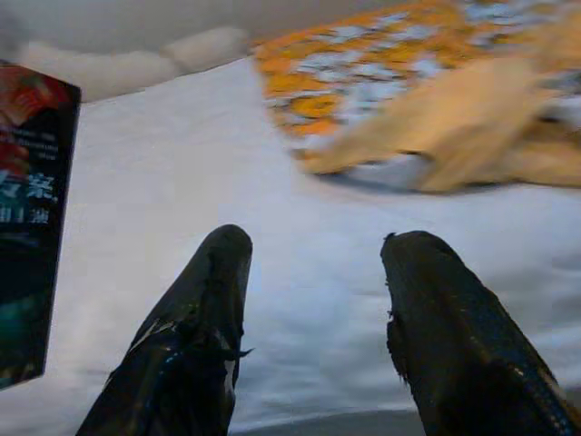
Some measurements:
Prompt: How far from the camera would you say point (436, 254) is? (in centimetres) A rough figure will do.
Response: 8

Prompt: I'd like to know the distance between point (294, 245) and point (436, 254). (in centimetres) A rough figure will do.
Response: 35

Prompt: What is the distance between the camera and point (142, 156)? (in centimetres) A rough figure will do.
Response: 73

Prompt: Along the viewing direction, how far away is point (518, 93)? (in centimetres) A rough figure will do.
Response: 43

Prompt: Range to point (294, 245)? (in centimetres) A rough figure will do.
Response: 43

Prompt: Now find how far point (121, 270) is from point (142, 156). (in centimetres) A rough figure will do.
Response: 34

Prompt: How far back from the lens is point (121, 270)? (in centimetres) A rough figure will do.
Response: 45

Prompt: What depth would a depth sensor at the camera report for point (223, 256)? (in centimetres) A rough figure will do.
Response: 8

